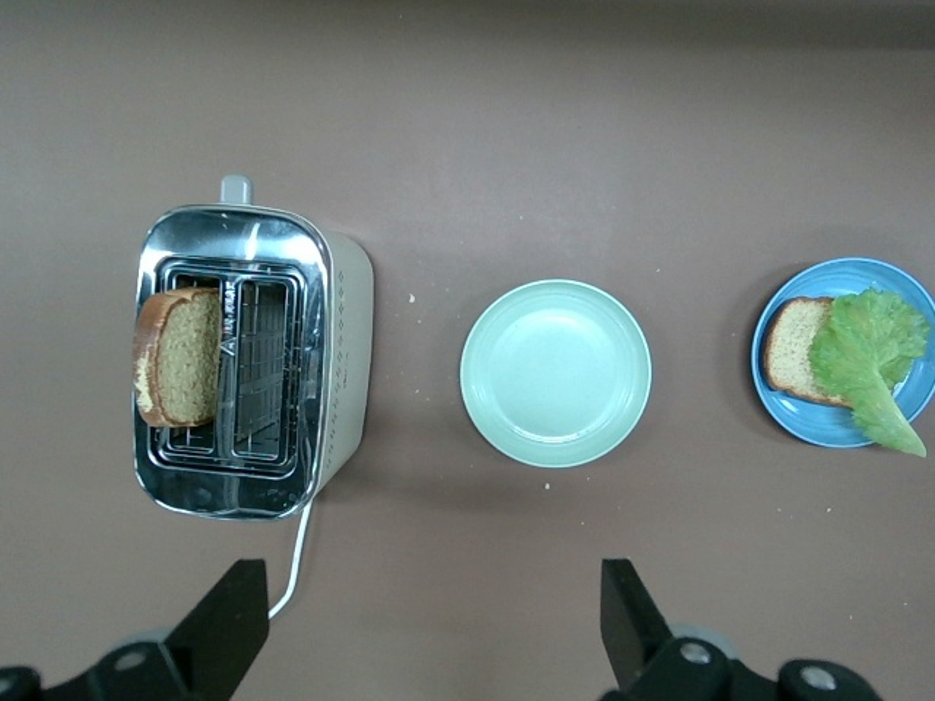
With the gripper as reference, the toaster located at (x=294, y=281) sits to the left.
With the gripper as reference, the bread slice located at (x=177, y=339) sits to the left.
The vertical component of the bread slice located at (x=177, y=339)'s offset from the gripper axis, in the wrist image, is 0.053 metres up.
The bread slice located at (x=177, y=339) has a depth from the camera of 0.411 metres.
The approach depth from the fingertips to the toaster located at (x=294, y=281) is about 0.273 metres.
In the wrist view, the vertical jog that puts the tool tip in line with the toaster located at (x=294, y=281) is 0.096 metres up.
